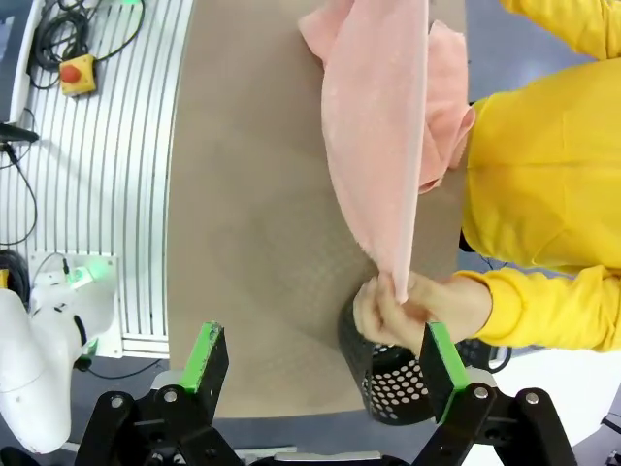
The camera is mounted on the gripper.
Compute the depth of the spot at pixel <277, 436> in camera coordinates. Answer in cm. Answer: 166.4 centimeters from the camera.
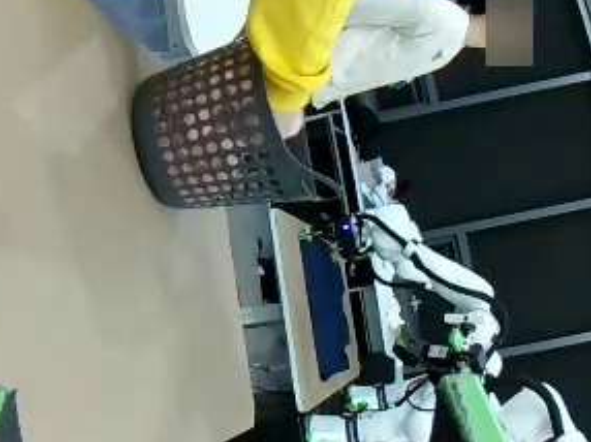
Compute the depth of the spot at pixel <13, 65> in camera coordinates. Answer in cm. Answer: 68.2 centimeters from the camera.
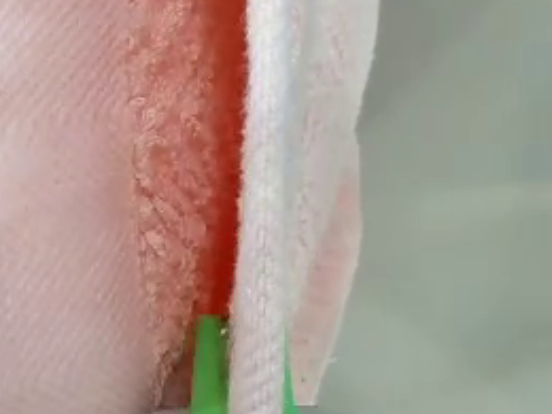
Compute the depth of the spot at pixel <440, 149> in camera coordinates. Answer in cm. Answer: 47.9 centimeters from the camera.
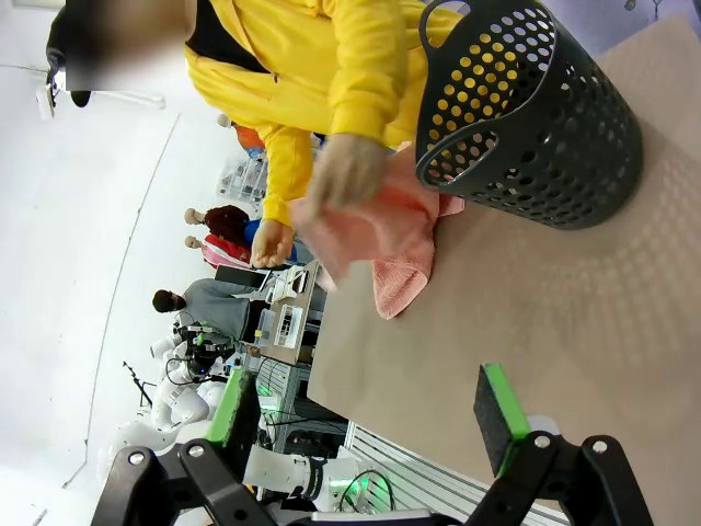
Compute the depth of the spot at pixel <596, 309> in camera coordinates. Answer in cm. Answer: 38.6 centimeters from the camera.
